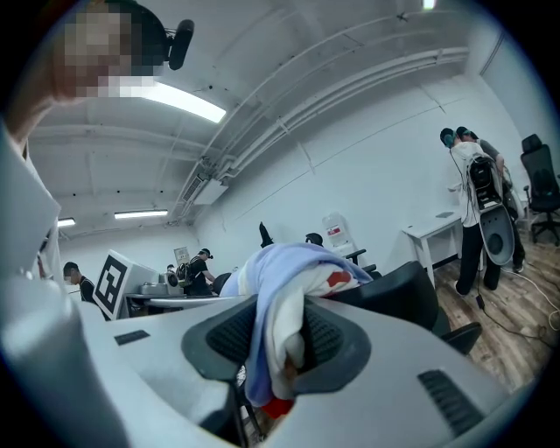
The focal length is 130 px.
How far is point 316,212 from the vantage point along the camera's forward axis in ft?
6.469

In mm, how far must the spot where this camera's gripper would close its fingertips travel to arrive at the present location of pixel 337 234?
1725

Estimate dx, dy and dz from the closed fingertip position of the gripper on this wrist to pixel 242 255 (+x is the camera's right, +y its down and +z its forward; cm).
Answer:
(-85.1, 60.0, 281.1)

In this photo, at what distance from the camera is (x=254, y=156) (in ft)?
6.474

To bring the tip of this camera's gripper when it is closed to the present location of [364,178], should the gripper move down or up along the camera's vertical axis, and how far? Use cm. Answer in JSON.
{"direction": "up", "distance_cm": 73.1}

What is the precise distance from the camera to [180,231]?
3.597 meters

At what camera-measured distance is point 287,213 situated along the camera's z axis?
2231 mm

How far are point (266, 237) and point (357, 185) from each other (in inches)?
62.85

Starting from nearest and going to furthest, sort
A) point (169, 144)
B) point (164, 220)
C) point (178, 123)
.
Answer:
point (178, 123)
point (169, 144)
point (164, 220)

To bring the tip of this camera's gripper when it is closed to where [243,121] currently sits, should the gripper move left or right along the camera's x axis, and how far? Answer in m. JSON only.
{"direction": "left", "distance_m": 0.652}

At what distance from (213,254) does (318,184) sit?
3.414 metres

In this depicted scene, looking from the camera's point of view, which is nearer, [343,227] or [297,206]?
[343,227]

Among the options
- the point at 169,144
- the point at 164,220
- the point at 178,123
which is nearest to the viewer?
the point at 178,123

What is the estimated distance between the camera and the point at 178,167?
2151 mm

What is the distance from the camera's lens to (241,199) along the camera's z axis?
278.6 centimetres

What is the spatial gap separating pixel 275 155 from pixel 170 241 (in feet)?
12.324

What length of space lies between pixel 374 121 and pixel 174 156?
319.1cm

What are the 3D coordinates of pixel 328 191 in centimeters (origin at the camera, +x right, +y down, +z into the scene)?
(71.6, -53.9, 183.8)

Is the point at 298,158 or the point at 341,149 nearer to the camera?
the point at 341,149

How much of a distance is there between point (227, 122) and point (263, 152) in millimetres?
1067

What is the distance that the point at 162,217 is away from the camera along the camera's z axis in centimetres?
293.7

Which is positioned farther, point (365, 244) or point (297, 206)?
point (297, 206)

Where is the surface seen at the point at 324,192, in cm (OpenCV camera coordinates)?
(66.0, -52.0, 187.5)

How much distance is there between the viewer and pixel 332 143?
66.93 inches

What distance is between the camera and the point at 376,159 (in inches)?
56.03

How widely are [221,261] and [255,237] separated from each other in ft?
4.978

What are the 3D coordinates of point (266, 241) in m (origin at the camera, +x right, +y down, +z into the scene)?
(-0.229, 0.226, 2.172)
